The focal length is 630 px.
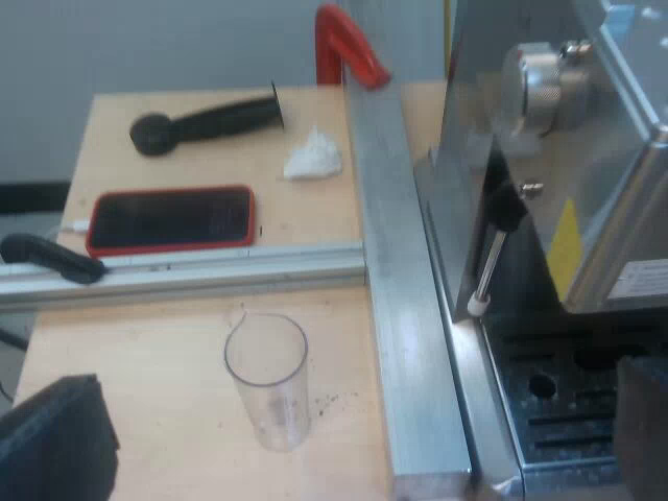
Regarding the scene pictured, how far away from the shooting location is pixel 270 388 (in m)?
0.38

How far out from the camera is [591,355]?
45.2cm

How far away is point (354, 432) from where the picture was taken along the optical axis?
477 millimetres

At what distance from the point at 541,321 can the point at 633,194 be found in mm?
263

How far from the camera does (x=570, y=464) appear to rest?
40.5 cm

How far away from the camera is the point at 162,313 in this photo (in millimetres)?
542

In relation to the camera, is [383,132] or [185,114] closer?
[383,132]

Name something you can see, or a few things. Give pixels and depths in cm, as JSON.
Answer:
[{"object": "red case", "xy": [171, 219], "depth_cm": 58.3}, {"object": "crumpled white tissue", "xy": [314, 157], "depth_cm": 61.9}, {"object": "drip tray", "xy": [564, 412], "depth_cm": 42.5}, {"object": "long aluminium rail", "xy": [402, 312], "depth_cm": 48.0}, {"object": "espresso machine", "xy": [586, 157], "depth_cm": 24.0}, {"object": "wooden table", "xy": [137, 343], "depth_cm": 52.5}]

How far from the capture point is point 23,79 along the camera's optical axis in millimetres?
1264

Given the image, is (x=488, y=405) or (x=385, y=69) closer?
(x=488, y=405)

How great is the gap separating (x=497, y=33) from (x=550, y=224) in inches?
4.45

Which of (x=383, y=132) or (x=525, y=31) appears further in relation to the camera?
(x=383, y=132)

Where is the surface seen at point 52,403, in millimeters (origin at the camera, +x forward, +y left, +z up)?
(102, 46, -22)

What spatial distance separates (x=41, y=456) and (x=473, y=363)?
384 mm

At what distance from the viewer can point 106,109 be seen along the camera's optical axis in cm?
69.8

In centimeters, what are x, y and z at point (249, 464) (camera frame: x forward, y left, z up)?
(46.3, 6.7, -14.5)

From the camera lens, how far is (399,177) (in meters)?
0.56

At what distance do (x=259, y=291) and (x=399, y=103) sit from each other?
0.24 meters
